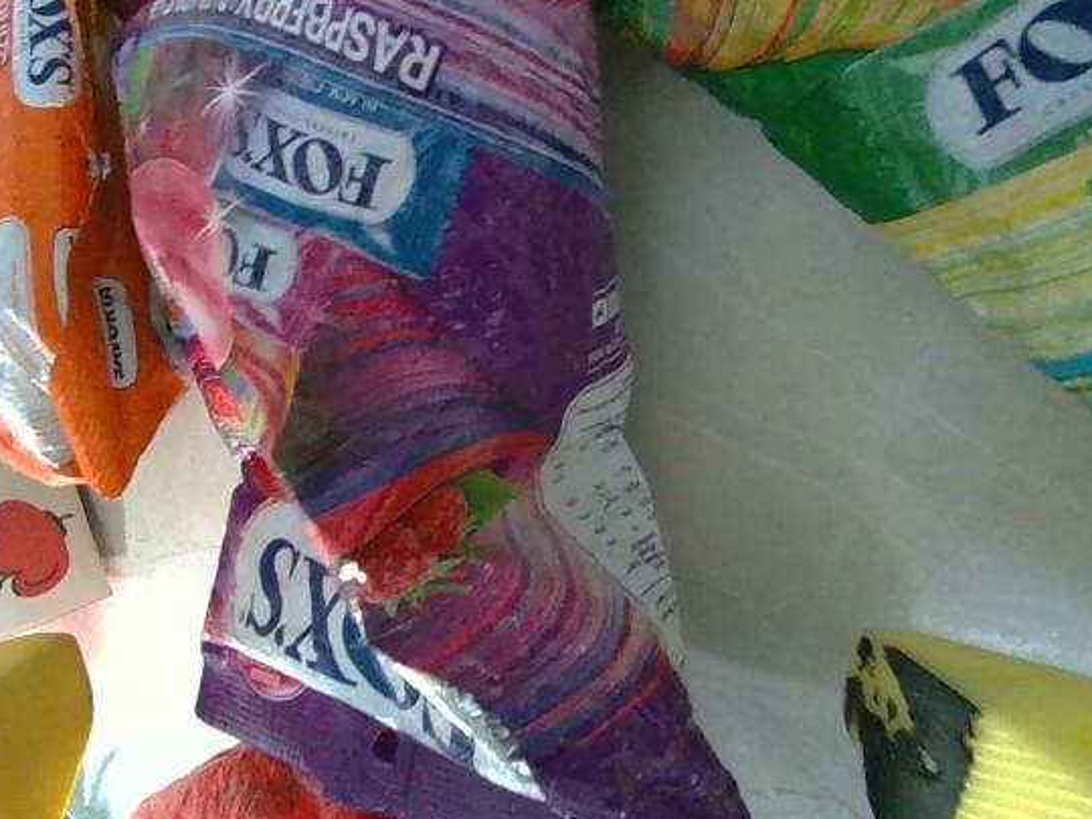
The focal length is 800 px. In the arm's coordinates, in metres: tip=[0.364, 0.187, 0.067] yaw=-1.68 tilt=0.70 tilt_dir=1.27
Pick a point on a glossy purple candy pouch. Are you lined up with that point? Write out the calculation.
Glossy purple candy pouch: at (356, 73)
Going straight down, the gripper lands at: (513, 635)
Offset right in the picture ≈ -0.018 m
Offset up in the picture ≈ 0.066 m
Picture right, in the arm's axes = (cos(yaw), sin(yaw)) = (cos(-1.68), sin(-1.68)) = (-0.109, -0.994)
Picture up, in the arm's axes = (-sin(yaw), cos(yaw)) = (0.994, -0.109)
Move = offset right · picture right + offset up · picture up = -0.018 · (-0.109, -0.994) + 0.066 · (0.994, -0.109) = (0.068, 0.011) m
New position = tip + move = (0.364, 0.187) + (0.068, 0.011) = (0.432, 0.198) m
Distance to move = √(0.068² + 0.011²) = 0.069 m
Lined up (within 0.02 m)? 0.069 ≥ 0.02, so no
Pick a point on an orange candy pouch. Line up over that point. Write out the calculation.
Orange candy pouch: at (65, 377)
Going straight down, the gripper lands at: (513, 635)
Offset right in the picture ≈ -0.103 m
Offset up in the picture ≈ 0.014 m
Picture right, in the arm's axes = (cos(yaw), sin(yaw)) = (cos(-1.68), sin(-1.68)) = (-0.109, -0.994)
Picture up, in the arm's axes = (-sin(yaw), cos(yaw)) = (0.994, -0.109)
Move = offset right · picture right + offset up · picture up = -0.103 · (-0.109, -0.994) + 0.014 · (0.994, -0.109) = (0.025, 0.101) m
New position = tip + move = (0.364, 0.187) + (0.025, 0.101) = (0.389, 0.288) m
Distance to move = √(0.025² + 0.101²) = 0.104 m
Lined up before the move (within 0.02 m)? 0.104 ≥ 0.02, so no
